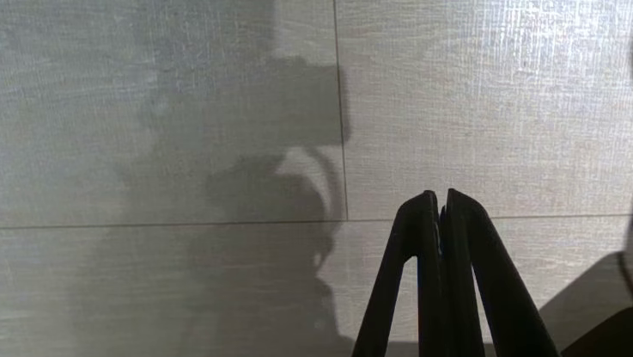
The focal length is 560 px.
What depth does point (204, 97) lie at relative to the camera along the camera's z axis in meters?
0.454

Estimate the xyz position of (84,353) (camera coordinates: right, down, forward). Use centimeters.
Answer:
(-21.4, 16.4, 54.4)

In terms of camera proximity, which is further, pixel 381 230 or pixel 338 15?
pixel 381 230

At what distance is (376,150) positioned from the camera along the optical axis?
1.457ft

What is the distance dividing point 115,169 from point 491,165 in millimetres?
304

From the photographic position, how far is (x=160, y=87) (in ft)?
1.499

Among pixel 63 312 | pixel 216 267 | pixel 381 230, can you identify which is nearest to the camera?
pixel 381 230

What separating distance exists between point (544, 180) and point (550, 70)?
0.085m

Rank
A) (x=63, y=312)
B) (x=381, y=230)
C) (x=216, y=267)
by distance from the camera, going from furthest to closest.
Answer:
1. (x=63, y=312)
2. (x=216, y=267)
3. (x=381, y=230)

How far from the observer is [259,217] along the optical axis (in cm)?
47.4

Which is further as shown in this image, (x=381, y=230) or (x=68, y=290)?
(x=68, y=290)

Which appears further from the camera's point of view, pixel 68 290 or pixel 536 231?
pixel 68 290

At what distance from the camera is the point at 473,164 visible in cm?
43.5

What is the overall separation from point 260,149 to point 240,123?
0.082ft

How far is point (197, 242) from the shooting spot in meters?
0.490

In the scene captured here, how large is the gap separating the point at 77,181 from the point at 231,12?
191mm

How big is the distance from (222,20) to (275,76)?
5.4 cm

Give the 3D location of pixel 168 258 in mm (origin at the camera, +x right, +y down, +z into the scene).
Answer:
(-124, 69, 499)

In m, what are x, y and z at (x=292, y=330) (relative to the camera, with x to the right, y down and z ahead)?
(-0.020, 0.136, 0.501)

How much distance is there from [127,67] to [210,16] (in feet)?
0.252

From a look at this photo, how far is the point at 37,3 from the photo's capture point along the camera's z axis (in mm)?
455

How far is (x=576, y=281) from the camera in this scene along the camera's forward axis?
44.9 cm

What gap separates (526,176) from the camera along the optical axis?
16.99 inches
